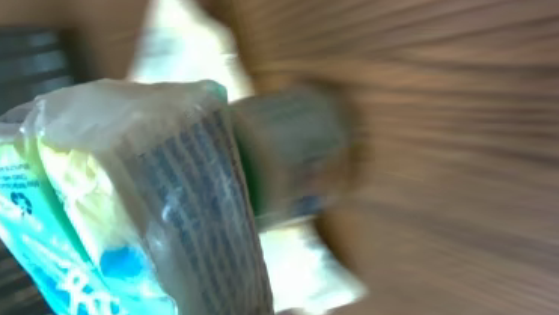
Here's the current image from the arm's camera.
the spot at pixel (416, 148) camera depth = 22.3 cm
the spot at pixel (407, 9) vs the spot at pixel (161, 174) farther = The spot at pixel (407, 9)
further back: the spot at pixel (255, 33) or the spot at pixel (71, 178) = The spot at pixel (255, 33)
distance camera to the spot at pixel (437, 302) = 23.8 cm
range to the spot at pixel (500, 308) = 20.9 cm
true distance the spot at pixel (161, 174) to the spot at pixel (500, 308) = 18.6 cm
